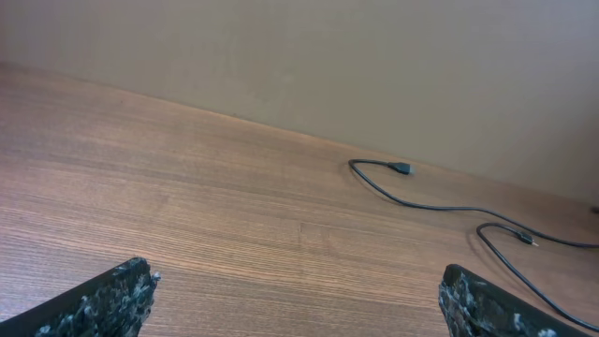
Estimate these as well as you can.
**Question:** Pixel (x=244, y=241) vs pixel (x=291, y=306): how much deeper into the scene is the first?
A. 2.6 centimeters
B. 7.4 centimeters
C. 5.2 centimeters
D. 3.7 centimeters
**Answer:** C.

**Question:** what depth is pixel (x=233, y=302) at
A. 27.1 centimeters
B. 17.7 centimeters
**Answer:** A.

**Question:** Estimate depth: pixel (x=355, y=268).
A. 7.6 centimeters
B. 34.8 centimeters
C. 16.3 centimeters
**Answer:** B.

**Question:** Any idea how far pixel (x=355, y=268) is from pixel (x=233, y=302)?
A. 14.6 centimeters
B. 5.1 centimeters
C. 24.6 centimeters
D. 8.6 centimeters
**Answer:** A.

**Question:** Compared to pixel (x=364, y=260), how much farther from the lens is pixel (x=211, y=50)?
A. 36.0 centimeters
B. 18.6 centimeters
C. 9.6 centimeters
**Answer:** B.

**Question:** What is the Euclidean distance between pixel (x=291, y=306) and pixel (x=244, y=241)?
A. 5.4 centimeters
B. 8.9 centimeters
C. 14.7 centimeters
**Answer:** B.

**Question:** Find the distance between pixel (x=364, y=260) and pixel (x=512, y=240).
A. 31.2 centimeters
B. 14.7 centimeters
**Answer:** A.

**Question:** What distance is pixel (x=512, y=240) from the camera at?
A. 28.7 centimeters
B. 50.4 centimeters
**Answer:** B.

